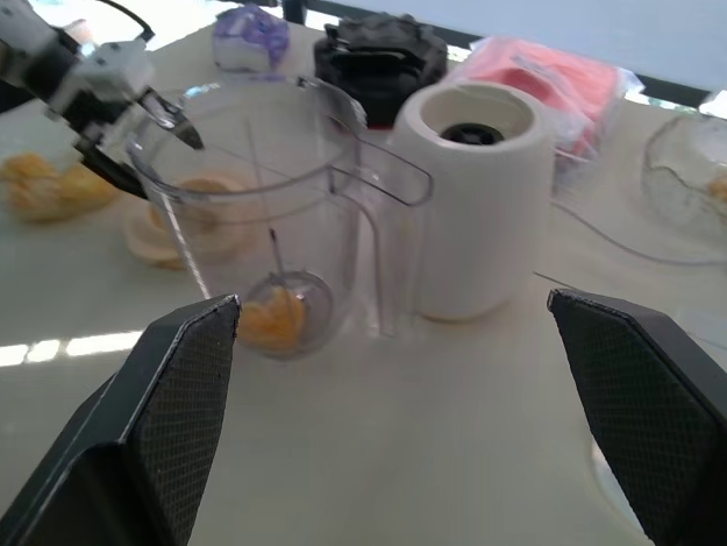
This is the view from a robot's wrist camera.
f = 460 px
How much extra distance from the camera does pixel (291,80) have compared with pixel (668,378)? In inches, please. No need to be exact.
9

distance from pixel (322,94) to pixel (461,123)? In inches, please. No need to be exact.
4

For this image, determine the depth of pixel (501,123). In inches, please. No need to be exact.
13

